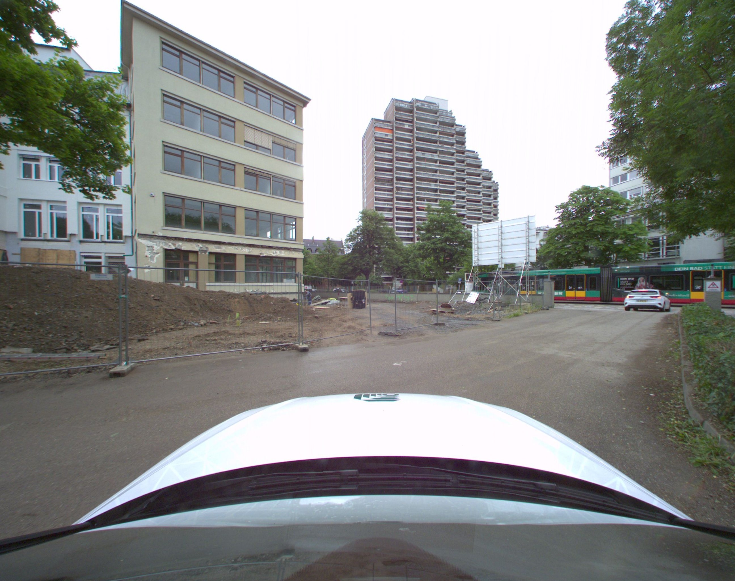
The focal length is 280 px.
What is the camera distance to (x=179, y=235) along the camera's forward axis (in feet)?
70.3

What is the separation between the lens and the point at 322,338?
9.03m

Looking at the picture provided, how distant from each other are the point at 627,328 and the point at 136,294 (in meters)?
18.5

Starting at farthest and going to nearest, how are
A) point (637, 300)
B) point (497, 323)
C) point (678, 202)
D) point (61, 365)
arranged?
point (637, 300) > point (497, 323) > point (678, 202) > point (61, 365)

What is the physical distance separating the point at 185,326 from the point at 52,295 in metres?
3.64

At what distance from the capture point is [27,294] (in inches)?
324

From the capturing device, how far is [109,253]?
23916mm

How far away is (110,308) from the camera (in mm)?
9209

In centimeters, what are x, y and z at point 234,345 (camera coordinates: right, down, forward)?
(-382, 154, 763)

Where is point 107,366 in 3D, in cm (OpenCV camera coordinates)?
(-528, 152, 546)

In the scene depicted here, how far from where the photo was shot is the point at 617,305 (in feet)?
76.2

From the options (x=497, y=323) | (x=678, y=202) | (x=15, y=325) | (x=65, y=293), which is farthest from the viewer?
(x=497, y=323)

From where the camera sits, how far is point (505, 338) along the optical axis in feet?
28.3

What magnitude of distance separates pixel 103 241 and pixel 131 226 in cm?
269

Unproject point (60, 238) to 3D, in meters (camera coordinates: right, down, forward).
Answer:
(-26.21, -4.16, 23.12)

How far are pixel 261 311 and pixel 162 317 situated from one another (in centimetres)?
491

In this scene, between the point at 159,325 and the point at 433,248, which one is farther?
the point at 433,248

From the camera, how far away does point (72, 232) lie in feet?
75.5

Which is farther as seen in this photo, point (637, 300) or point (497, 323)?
point (637, 300)

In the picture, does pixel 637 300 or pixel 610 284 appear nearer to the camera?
pixel 637 300

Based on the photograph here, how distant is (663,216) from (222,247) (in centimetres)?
2625

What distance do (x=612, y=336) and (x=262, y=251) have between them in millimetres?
25296

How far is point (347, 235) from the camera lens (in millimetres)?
40859
